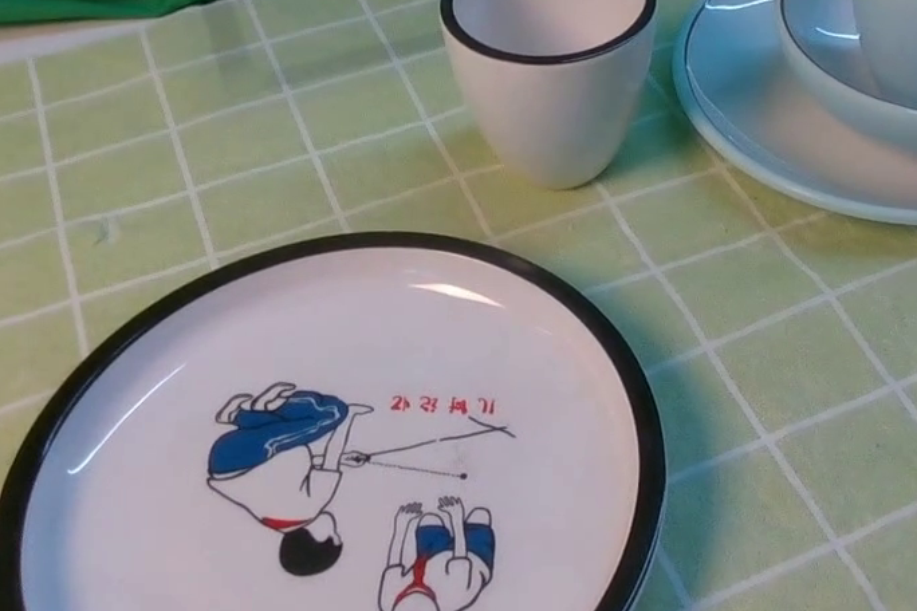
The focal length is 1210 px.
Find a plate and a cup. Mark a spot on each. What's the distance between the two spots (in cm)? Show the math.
Plate: pixel (345, 453), depth ≈ 37.1 cm
Cup: pixel (547, 8), depth ≈ 45.3 cm
Gap in the image plane ≈ 15.8 cm
Depth gap = 45.3 - 37.1 = 8.2 cm
Total distance = sqrt(gap in the image plane^2 + depth gap^2) = sqrt(15.8^2 + 8.2^2) = 17.8 cm
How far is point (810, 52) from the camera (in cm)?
46.3
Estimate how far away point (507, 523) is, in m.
0.353
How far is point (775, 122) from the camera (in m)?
0.478
